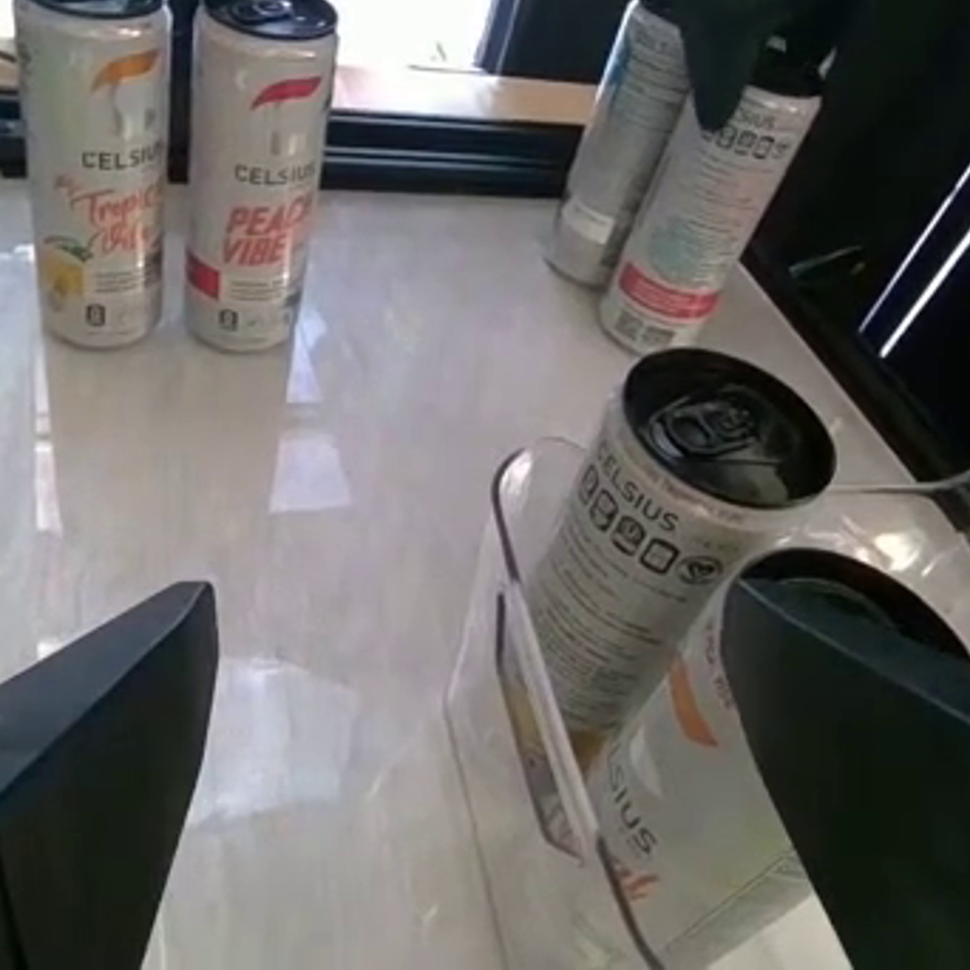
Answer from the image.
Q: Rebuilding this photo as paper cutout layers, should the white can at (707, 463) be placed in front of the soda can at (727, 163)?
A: Yes
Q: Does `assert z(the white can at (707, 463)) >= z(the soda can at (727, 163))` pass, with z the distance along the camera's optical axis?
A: No
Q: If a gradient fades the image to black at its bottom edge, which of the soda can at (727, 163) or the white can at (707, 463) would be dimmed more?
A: The white can
